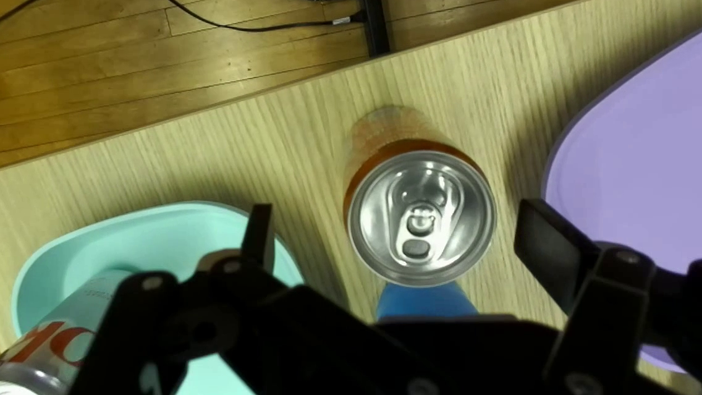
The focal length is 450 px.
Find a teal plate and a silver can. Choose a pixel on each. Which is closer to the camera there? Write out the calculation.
Teal plate: pixel (156, 238), depth ≈ 28.9 cm
Silver can: pixel (420, 209), depth ≈ 16.2 cm
Comparison: 16.2 < 28.9
Closer to the camera: silver can
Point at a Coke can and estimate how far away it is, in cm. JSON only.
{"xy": [33, 369], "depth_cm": 19.9}
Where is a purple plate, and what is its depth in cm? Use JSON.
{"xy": [620, 183], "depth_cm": 25.9}
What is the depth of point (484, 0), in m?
0.89
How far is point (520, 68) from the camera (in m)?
0.25
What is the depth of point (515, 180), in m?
0.27
